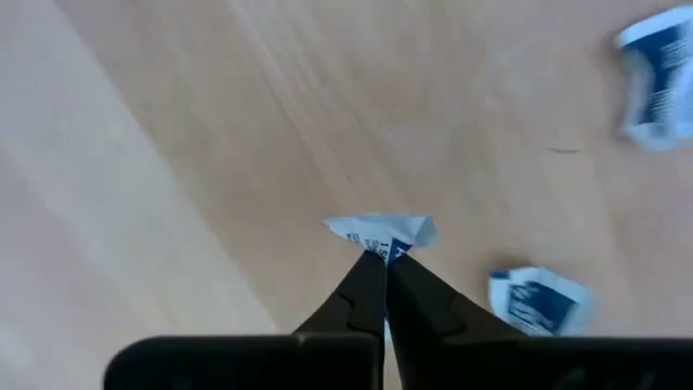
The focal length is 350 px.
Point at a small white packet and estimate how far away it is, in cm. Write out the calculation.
Pixel: (543, 302)
Edges: (491, 301), (595, 301)
Apparent size = 595 - 491 = 104 px
Actual size ≈ 4.0 cm
Depth = focal length · actual size / apparent size = 350 · 4.0 / 104 = 13.5 cm
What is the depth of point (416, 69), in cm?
11.7
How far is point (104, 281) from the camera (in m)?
0.14
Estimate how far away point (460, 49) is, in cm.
11.6
